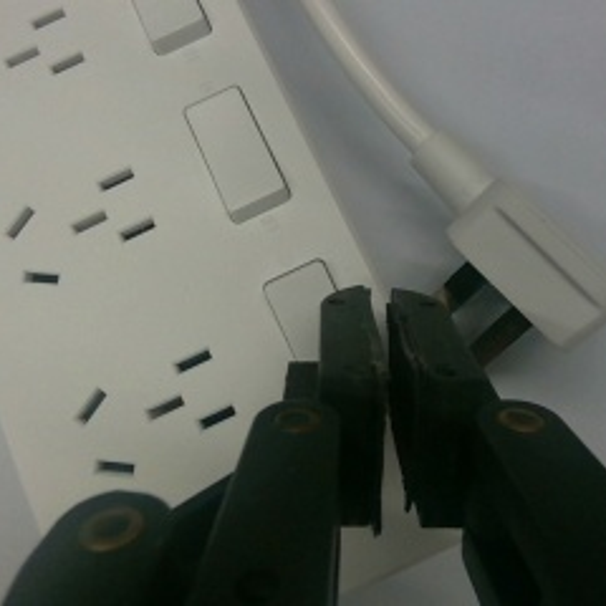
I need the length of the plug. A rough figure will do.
~0.05 m

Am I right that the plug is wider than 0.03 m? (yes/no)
No

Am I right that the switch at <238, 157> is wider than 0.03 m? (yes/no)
No

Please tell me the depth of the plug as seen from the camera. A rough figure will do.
~0.10 m

